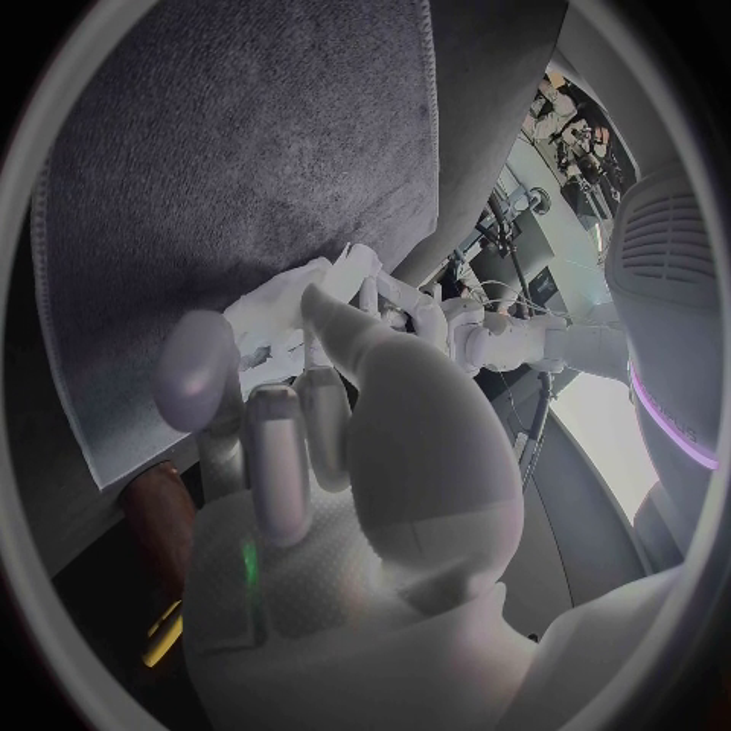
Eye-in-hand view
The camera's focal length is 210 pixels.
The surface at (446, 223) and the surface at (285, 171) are 12.0 inches apart.
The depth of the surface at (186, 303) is 2.9 inches.
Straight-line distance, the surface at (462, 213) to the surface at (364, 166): 11.7 inches.
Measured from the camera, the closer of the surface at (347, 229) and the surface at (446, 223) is the surface at (347, 229).
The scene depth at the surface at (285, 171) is 2.6 inches.
